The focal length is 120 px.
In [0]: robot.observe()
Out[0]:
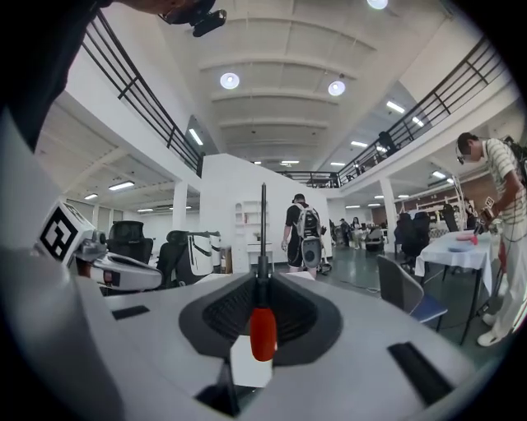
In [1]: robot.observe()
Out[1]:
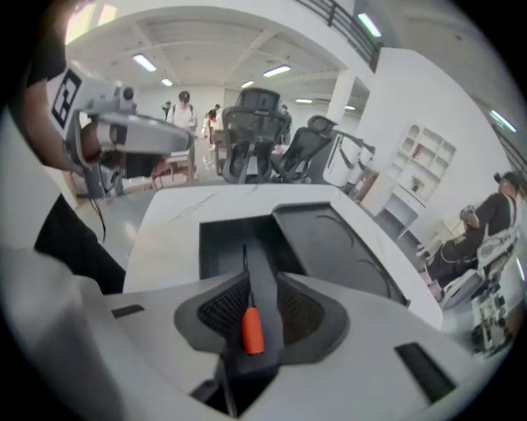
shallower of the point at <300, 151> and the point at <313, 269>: The point at <313, 269>
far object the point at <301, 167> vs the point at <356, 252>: The point at <301, 167>
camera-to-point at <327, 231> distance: 0.21 metres
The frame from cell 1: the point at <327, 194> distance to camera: 0.49 metres
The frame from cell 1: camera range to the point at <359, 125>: 2.10 metres
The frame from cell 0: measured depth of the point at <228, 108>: 4.36 metres
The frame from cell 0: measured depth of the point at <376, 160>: 3.30 metres
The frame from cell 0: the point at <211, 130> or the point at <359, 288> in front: The point at <359, 288>
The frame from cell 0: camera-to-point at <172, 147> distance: 2.34 metres
